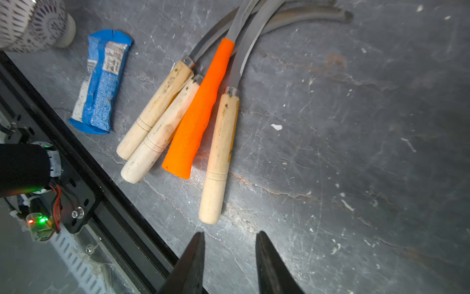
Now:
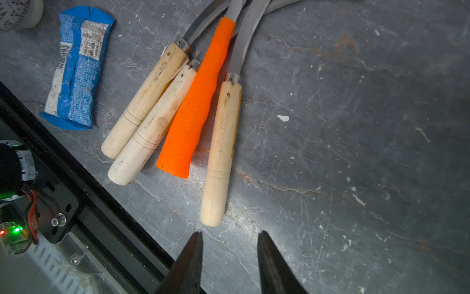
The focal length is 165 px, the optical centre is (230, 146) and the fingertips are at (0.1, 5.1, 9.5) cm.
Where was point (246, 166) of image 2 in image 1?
[242, 170]
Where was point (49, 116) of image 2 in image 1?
[75, 122]
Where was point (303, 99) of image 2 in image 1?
[295, 110]
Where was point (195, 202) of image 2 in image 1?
[196, 201]
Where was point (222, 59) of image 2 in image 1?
[222, 74]
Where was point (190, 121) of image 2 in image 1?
[192, 128]
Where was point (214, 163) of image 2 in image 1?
[212, 166]
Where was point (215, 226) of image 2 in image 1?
[212, 223]
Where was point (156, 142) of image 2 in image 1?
[163, 146]
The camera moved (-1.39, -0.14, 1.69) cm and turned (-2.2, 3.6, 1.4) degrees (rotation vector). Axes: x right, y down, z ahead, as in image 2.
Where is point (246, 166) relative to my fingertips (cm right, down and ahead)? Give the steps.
Same point in image 1: (242, 170)
Lens distortion: small
Without the rotation = (242, 170) rotated by (2.2, -3.6, -1.4) degrees = (232, 163)
Shift in x = 232 - 246 = -14 px
Pixels from centre = 232 - 230 = 2 px
Depth = (focal length * move right - pixels from centre * move ahead) / shift = (165 * (-1.39) - 2 * 1.69) / (-14) = (-229.35 - 3.38) / (-14) = -232.73 / (-14) = 16.6 cm
Right of the camera = (x - centre x) * depth / focal length = (246 - 230) * 16.6 / 165 = 1.6 cm
Down from the camera = (y - centre y) * depth / focal length = (166 - 146) * 16.6 / 165 = 2.0 cm
From the fingertips = (right, down, depth) - fingertips = (1.6, 2.0, 16.6) - (0.1, 5.1, 9.5) = (1.5, -3.1, 7.1) cm
Between the fingers? no
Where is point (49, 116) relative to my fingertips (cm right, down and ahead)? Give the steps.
Same point in image 1: (75, 122)
Lens distortion: small
Without the rotation = (75, 122) rotated by (2.2, -3.6, -1.4) degrees = (52, 118)
Shift in x = 52 - 49 = 3 px, too small to triangulate
Depth by eye ≈ 19.3 cm
Right of the camera ≈ -21.3 cm
Down from the camera ≈ -3.3 cm
From the fingertips = (right, down, depth) - fingertips = (-21.3, -3.3, 19.3) - (0.1, 5.1, 9.5) = (-21.4, -8.4, 9.8) cm
Between the fingers? no
